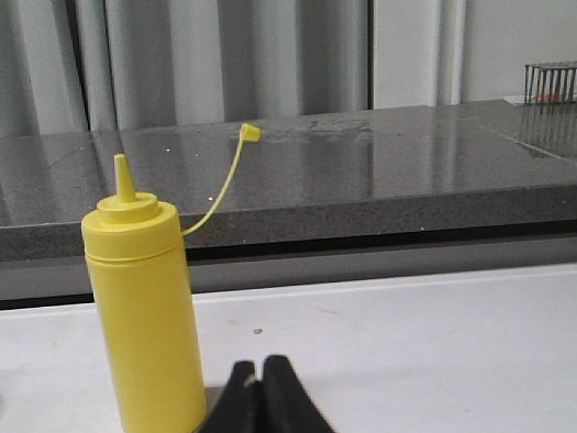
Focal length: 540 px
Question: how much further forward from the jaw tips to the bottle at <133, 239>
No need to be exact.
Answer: 206 mm

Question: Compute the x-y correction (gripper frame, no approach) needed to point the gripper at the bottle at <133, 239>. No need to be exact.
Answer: left 80 mm and down 36 mm

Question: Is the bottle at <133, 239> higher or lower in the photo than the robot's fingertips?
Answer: higher

